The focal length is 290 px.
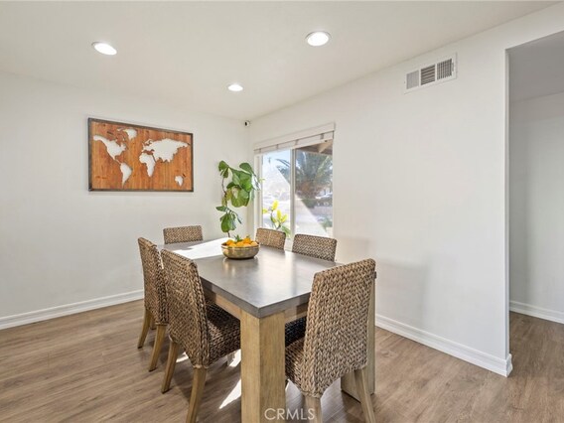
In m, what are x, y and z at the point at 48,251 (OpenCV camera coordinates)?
(-2.51, 0.43, 3.00)

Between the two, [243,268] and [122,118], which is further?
[122,118]

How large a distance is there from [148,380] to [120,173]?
7.88 ft

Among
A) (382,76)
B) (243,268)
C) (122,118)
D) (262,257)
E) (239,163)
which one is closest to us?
(243,268)

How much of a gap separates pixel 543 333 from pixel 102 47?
4.69 metres

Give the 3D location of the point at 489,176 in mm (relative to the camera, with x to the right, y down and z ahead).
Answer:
(1543, -263, 2248)

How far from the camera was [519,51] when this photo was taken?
2200 millimetres

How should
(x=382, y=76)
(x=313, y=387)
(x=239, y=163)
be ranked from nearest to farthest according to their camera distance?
(x=313, y=387) → (x=382, y=76) → (x=239, y=163)

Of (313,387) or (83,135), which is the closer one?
(313,387)

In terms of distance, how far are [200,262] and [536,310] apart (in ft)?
11.7

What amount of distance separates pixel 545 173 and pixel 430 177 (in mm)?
1625

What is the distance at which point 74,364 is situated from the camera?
2.18 metres

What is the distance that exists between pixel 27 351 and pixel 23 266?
0.95 meters

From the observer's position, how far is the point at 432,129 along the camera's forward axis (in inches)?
100

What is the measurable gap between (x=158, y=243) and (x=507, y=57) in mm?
3953

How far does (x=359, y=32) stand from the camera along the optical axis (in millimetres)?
2235

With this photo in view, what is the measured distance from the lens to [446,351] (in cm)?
246

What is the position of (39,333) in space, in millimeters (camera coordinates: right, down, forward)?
(-2326, 1164, 2676)

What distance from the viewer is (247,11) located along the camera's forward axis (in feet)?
6.42

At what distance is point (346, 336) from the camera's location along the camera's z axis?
1.47 meters

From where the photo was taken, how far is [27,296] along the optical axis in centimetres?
289

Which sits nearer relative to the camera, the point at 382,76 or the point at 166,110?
the point at 382,76

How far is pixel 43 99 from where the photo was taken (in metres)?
2.95
